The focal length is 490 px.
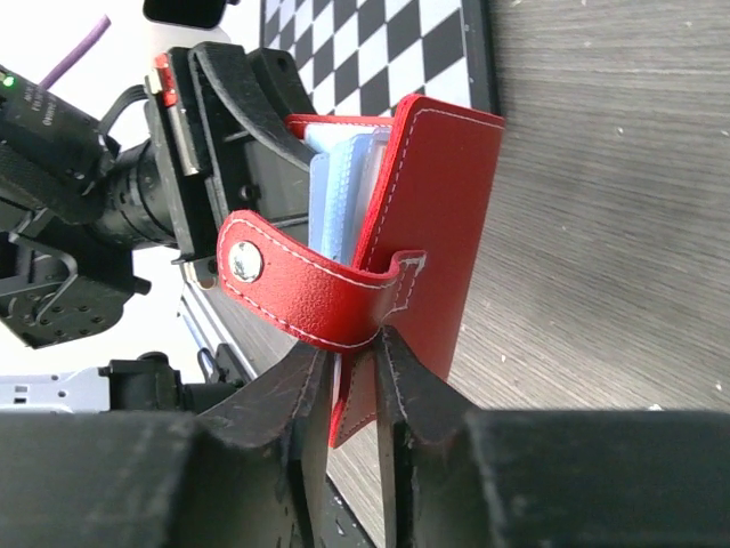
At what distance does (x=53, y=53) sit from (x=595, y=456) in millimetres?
712

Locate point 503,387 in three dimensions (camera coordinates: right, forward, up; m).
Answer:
(0.077, 0.275, -0.063)

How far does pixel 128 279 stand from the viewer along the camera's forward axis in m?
0.290

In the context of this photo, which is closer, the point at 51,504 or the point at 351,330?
the point at 51,504

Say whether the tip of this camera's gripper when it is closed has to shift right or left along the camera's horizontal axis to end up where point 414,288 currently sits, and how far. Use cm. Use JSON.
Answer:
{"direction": "right", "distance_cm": 1.8}

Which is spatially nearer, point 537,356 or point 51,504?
point 51,504

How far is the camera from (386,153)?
128mm

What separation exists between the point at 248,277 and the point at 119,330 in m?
0.730

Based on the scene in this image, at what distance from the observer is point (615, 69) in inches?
9.50

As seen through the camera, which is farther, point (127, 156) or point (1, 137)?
point (127, 156)

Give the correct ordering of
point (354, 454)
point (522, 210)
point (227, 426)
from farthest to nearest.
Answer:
point (354, 454)
point (522, 210)
point (227, 426)

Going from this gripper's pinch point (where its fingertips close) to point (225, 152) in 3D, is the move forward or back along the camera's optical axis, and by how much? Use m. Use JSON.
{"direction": "forward", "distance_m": 0.056}

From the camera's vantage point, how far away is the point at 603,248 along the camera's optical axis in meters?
0.237

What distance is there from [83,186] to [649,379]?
283mm

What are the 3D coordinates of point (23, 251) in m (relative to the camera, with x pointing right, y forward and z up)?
(-0.199, 0.284, 0.013)

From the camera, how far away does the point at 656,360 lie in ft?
0.698

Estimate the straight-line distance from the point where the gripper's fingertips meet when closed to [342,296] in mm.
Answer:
39

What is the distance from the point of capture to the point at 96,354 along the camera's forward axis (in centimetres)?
74.4

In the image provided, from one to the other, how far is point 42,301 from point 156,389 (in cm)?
20.8

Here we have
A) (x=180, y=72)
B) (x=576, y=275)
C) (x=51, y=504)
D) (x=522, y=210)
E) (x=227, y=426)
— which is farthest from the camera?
(x=522, y=210)

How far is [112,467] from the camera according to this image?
0.031 meters

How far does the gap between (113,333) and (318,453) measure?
29.82 inches

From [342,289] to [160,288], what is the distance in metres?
0.729

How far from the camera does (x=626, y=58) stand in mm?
237

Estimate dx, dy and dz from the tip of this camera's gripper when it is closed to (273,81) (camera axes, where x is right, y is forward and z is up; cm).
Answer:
(-3.7, 6.7, 10.2)

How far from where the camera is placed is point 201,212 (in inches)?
8.44

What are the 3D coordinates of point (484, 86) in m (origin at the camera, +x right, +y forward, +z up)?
(0.068, 0.282, 0.108)
